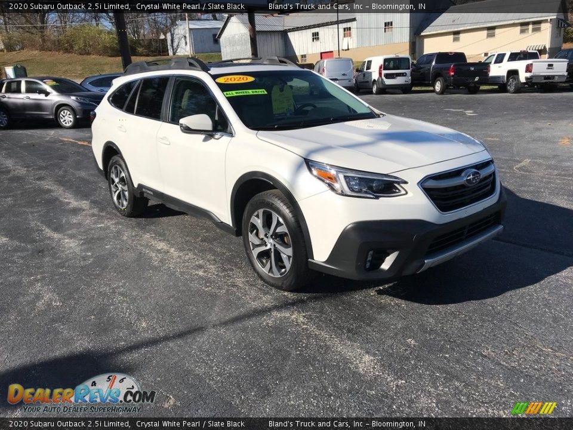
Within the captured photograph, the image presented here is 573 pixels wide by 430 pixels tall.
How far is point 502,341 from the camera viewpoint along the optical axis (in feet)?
9.95

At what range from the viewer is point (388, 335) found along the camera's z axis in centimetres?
316

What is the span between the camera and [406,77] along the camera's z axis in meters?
23.2

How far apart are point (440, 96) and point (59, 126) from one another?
48.7ft

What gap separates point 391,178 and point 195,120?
5.65ft

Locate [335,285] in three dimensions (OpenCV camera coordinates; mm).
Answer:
(397, 565, 3896)

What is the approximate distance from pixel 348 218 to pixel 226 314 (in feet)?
3.83

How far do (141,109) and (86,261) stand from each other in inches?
67.8

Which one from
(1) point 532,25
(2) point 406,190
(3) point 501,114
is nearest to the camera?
(2) point 406,190

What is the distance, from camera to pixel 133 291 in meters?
3.99

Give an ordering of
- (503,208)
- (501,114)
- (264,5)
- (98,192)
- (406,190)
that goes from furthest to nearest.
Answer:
(264,5)
(501,114)
(98,192)
(503,208)
(406,190)

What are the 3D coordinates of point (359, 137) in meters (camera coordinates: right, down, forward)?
(0.56, -0.60, 3.73)

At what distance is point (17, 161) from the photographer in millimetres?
9891

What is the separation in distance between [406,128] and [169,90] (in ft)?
7.73

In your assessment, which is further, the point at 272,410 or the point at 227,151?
the point at 227,151

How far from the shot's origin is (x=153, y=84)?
201 inches

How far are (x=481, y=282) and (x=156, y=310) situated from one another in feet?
8.32

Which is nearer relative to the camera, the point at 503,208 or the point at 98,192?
the point at 503,208

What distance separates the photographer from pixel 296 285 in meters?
3.61

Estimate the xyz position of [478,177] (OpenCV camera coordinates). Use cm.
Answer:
(138, -27, 347)

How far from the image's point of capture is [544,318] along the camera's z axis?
128 inches

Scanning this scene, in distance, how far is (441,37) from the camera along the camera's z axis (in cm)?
4088
